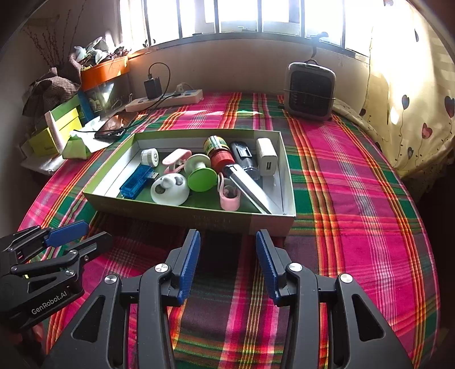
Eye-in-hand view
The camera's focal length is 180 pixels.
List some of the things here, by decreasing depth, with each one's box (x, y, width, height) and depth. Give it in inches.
white power strip: [125, 89, 78, 23], 16.8 in
black plastic device: [144, 75, 18, 25], 16.8 in
smartphone: [94, 112, 44, 30], 13.3 in
gray portable heater: [284, 33, 52, 87], 11.8 in
white round plastic object: [141, 148, 18, 19], 8.7 in
black plastic device: [229, 142, 31, 39], 8.3 in
pink plastic clip: [162, 148, 30, 27], 8.2 in
white USB charger: [256, 138, 22, 38], 7.6 in
white round plastic object: [150, 173, 40, 33], 7.2 in
pink plastic clip: [218, 173, 23, 38], 7.0 in
green cardboard box: [83, 129, 213, 107], 5.5 in

